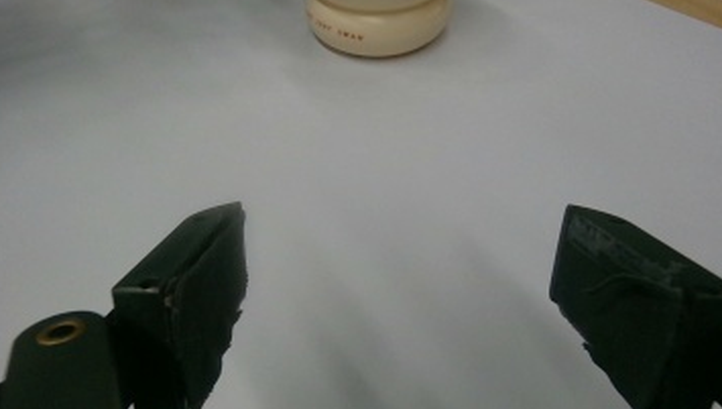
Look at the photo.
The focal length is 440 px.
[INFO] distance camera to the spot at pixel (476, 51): 30.7 cm
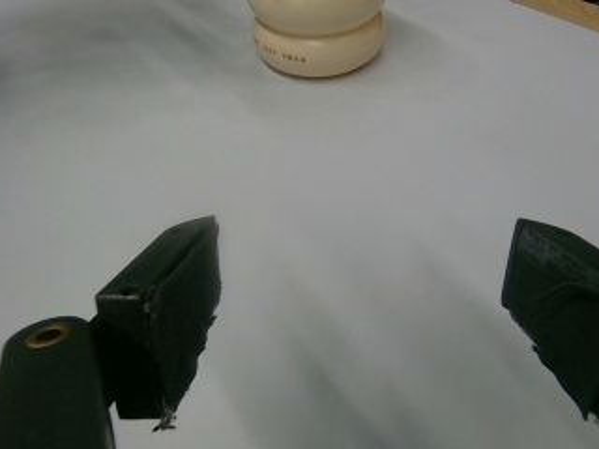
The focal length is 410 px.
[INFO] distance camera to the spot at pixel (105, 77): 33.0 cm
